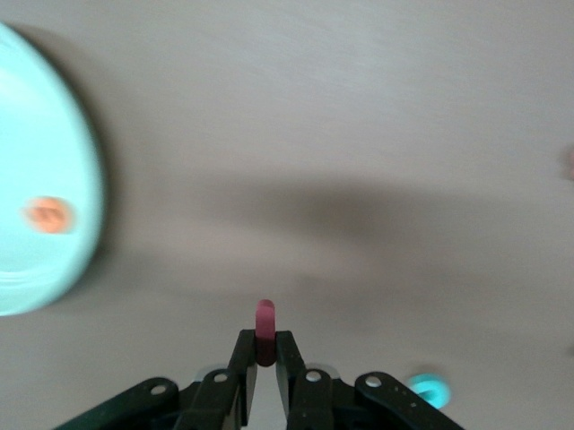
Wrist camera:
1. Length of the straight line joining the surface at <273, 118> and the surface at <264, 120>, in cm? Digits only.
0.5
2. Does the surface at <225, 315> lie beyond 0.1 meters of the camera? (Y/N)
Y
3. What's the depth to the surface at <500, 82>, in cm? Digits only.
18.4
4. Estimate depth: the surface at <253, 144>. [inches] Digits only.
8.3
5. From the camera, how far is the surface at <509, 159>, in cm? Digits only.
19.3
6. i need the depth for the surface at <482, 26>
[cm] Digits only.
17.9
